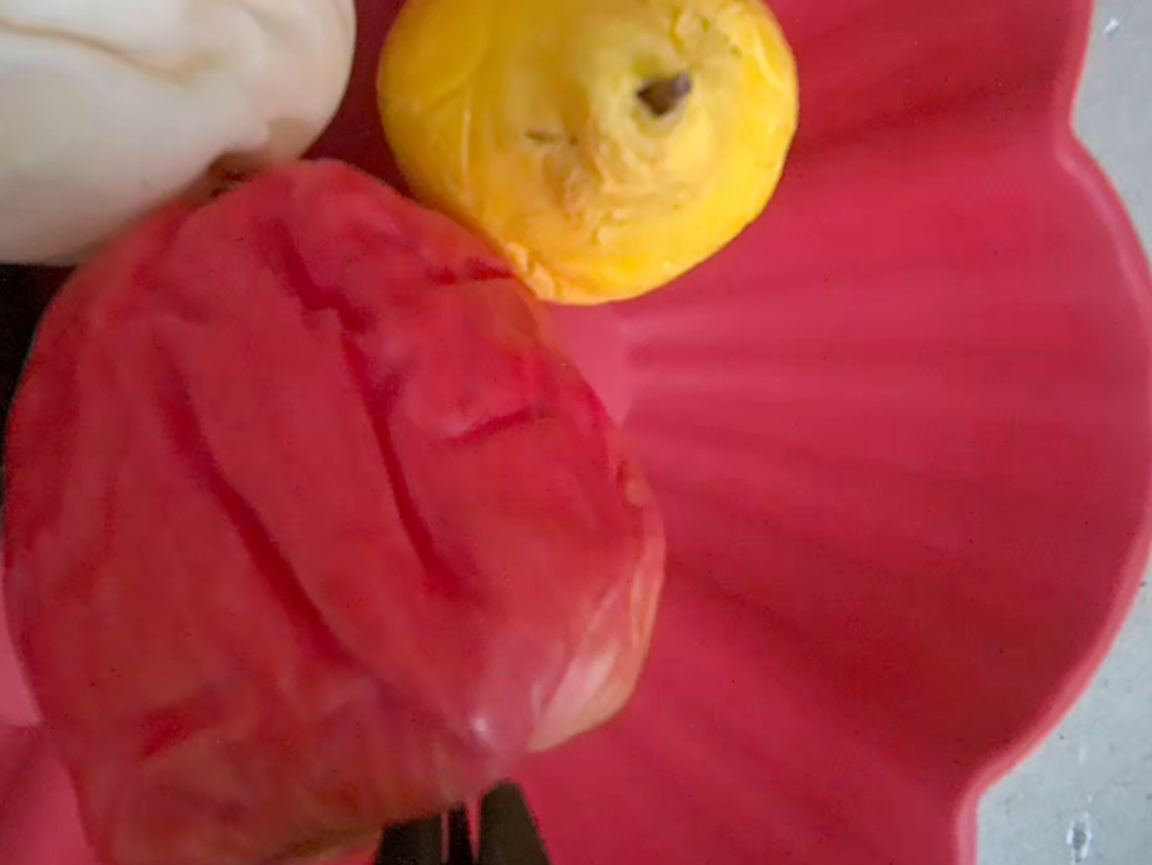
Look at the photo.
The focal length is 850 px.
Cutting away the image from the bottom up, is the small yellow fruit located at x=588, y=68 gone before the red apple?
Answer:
no
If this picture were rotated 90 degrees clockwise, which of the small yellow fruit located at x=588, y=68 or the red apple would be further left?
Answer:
the red apple
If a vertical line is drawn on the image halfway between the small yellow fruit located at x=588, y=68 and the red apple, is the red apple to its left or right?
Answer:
left
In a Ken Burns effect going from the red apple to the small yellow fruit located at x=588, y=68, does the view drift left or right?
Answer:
right
